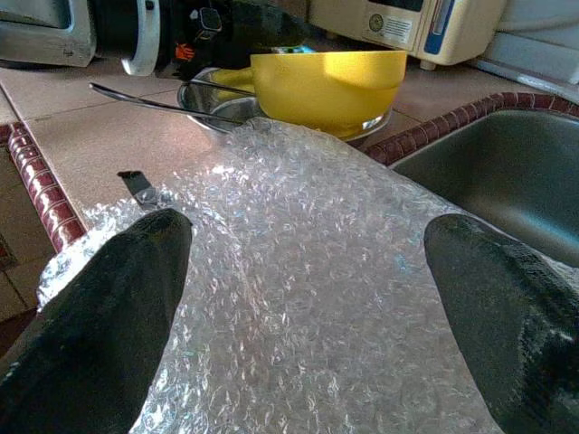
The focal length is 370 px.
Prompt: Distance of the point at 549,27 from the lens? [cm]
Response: 43.6 cm

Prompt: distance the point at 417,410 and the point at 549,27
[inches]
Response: 20.5 in

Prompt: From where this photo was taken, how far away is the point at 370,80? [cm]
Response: 22.8 cm

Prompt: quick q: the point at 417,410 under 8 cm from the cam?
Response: nope

